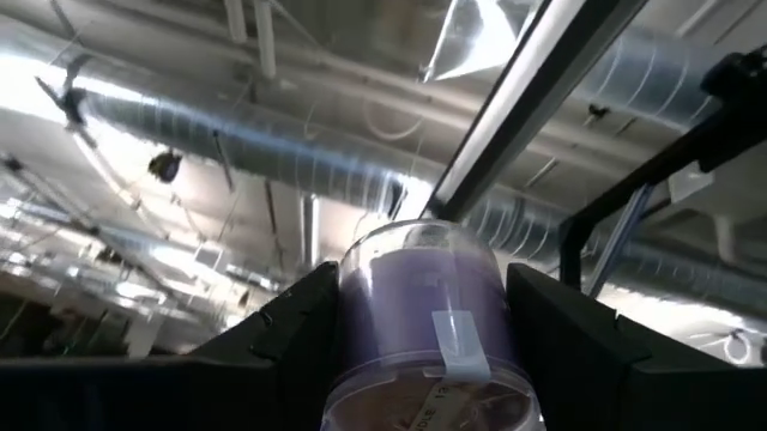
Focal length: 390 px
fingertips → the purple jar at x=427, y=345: 4 cm
